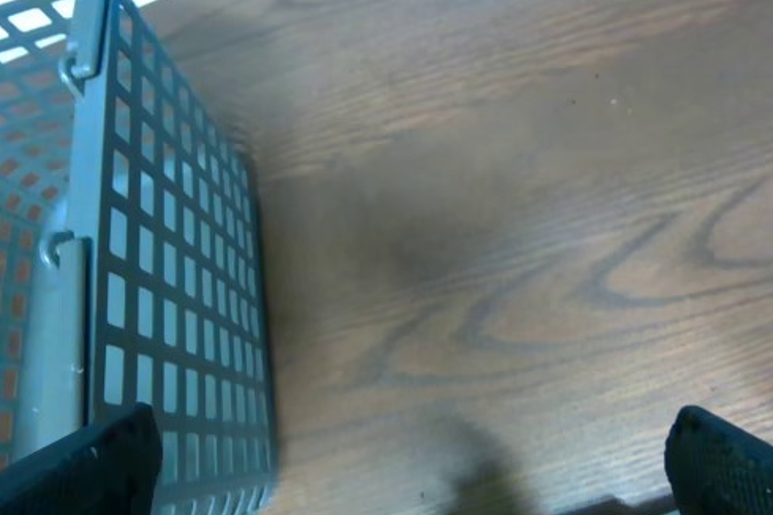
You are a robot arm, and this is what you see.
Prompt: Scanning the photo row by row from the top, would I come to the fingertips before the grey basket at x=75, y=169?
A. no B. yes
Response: A. no

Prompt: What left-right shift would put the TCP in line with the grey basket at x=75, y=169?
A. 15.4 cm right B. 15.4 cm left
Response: B. 15.4 cm left

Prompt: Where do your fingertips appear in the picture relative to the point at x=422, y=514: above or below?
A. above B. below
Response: A. above

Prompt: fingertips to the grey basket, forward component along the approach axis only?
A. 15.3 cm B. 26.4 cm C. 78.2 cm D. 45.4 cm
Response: A. 15.3 cm

